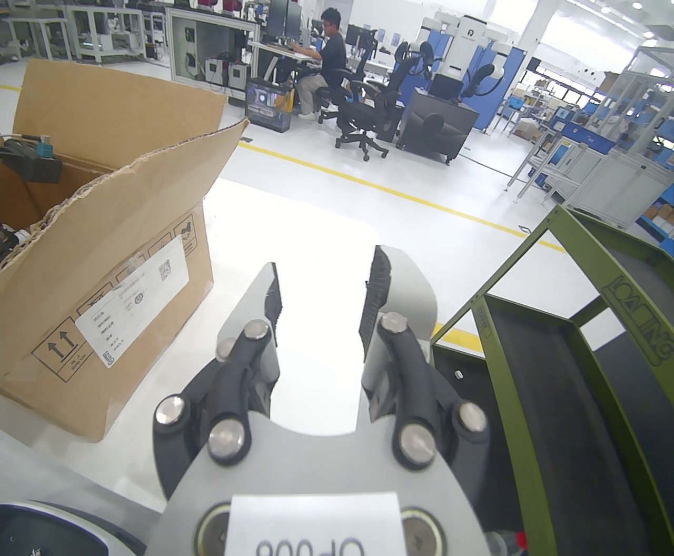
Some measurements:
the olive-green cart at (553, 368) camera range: 0.729 m
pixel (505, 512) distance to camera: 0.677 m
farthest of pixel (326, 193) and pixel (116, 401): pixel (326, 193)
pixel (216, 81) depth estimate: 3.267 m
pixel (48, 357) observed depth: 0.191 m
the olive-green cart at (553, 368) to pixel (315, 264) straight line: 0.807 m
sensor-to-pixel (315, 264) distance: 0.593 m
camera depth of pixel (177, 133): 0.309 m
